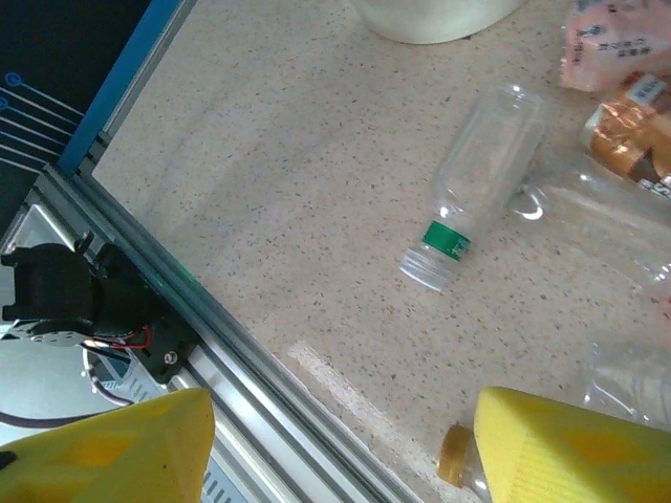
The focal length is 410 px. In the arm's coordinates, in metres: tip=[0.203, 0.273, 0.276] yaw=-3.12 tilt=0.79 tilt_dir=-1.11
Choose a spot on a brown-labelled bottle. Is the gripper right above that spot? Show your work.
Brown-labelled bottle: at (634, 126)
Spot straight below the gripper: (471, 368)
Error right in the picture ≈ 0.120 m
Error up in the picture ≈ 0.152 m
Picture right, in the arm's axes = (cos(yaw), sin(yaw)) = (cos(-3.12), sin(-3.12)) = (-1.000, -0.022)
Picture up, in the arm's axes = (-sin(yaw), cos(yaw)) = (0.022, -1.000)
Move = error right * picture right + error up * picture up = 0.120 * (-1.000, -0.022) + 0.152 * (0.022, -1.000) = (-0.117, -0.155) m
Goal = tip + move = (0.203, 0.273) + (-0.117, -0.155) = (0.086, 0.118) m
Distance to move = sqrt((-0.117)^2 + (-0.155)^2) = 0.194 m
Lined up (within 0.02 m)? 0.194 >= 0.02, so no
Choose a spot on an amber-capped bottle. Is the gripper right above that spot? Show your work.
Amber-capped bottle: at (454, 453)
Spot straight below the gripper: (471, 368)
Error right in the picture ≈ -0.011 m
Error up in the picture ≈ -0.056 m
Picture right, in the arm's axes = (cos(yaw), sin(yaw)) = (cos(-3.12), sin(-3.12)) = (-1.000, -0.022)
Picture up, in the arm's axes = (-sin(yaw), cos(yaw)) = (0.022, -1.000)
Move = error right * picture right + error up * picture up = -0.011 * (-1.000, -0.022) + (-0.056) * (0.022, -1.000) = (0.010, 0.056) m
Goal = tip + move = (0.203, 0.273) + (0.010, 0.056) = (0.213, 0.329) m
Distance to move = sqrt(0.010^2 + 0.056^2) = 0.057 m
Lined up (within 0.02 m)? 0.057 >= 0.02, so no
